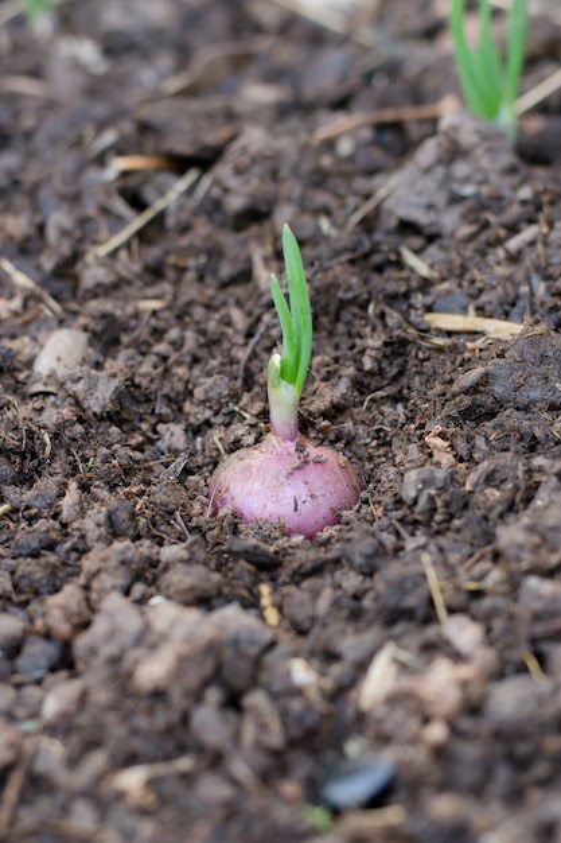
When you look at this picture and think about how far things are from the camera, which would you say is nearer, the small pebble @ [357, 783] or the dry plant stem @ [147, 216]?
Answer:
the small pebble
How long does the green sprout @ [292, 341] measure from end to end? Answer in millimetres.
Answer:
42 millimetres
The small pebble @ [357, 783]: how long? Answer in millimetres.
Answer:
12 millimetres
